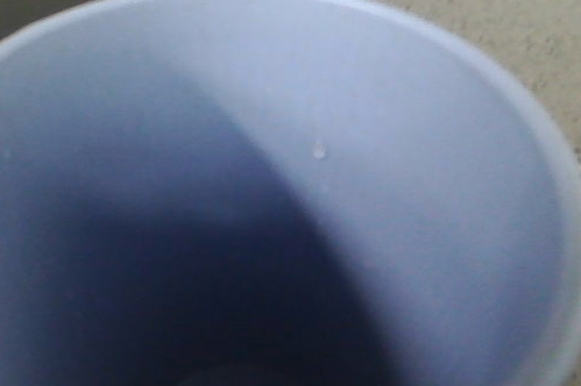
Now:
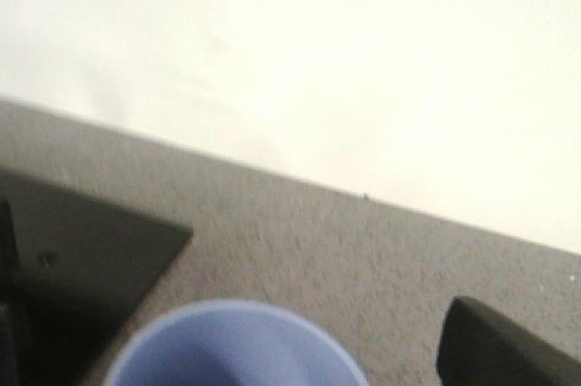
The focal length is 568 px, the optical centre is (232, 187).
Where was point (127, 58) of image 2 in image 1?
out of view
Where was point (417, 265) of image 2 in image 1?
[520, 32]
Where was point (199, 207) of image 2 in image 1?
out of view
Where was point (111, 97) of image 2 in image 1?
out of view
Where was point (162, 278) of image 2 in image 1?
hidden
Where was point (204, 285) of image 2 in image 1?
hidden
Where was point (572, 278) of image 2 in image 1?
out of view
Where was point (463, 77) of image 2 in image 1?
out of view
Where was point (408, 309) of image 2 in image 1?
hidden
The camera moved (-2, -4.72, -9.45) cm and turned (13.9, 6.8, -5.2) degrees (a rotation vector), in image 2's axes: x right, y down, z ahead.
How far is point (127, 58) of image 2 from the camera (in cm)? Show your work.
Match in image 1: out of view, so can't triangulate
Depth ≈ 48.2 cm
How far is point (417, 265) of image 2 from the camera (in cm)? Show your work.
Match in image 1: (520, 32)
Lens distortion: small
With the camera's turn undone = (520, 32) rotated by (-13.9, -6.8, 5.2) degrees = (438, 199)
Shift in y = 199 − 265 = -66 px
Pixels from centre = 199 − 187 = 12 px
Depth = (focal length × move down − pixels from centre × move ahead) / shift = (568 × (-4.72) − 12 × (-9.45)) / (-66) = (-2680.96 − (-113.4)) / (-66) = -2567.56 / (-66) = 38.9 cm
